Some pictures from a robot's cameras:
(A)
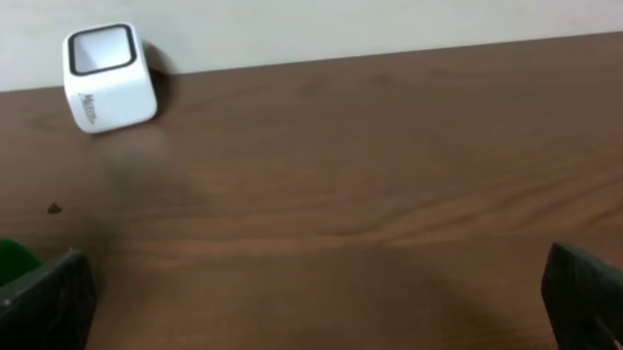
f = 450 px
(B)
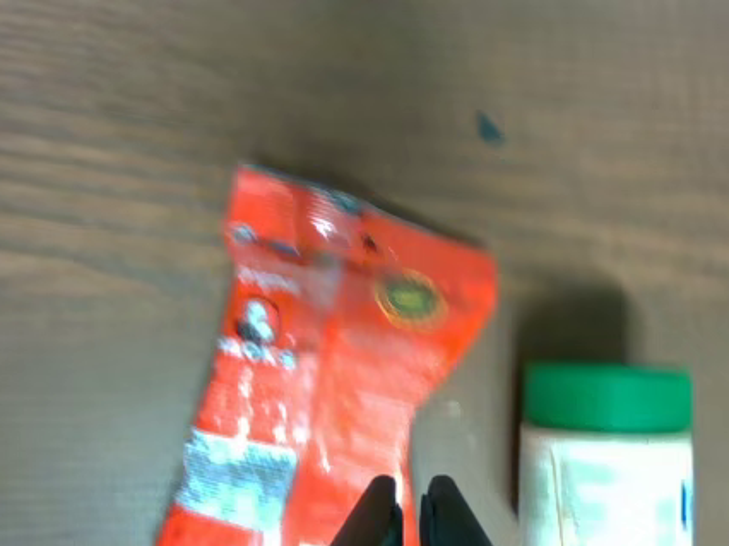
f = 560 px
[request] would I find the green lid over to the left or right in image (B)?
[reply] Right.
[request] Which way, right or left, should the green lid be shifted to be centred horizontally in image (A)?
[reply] Right.
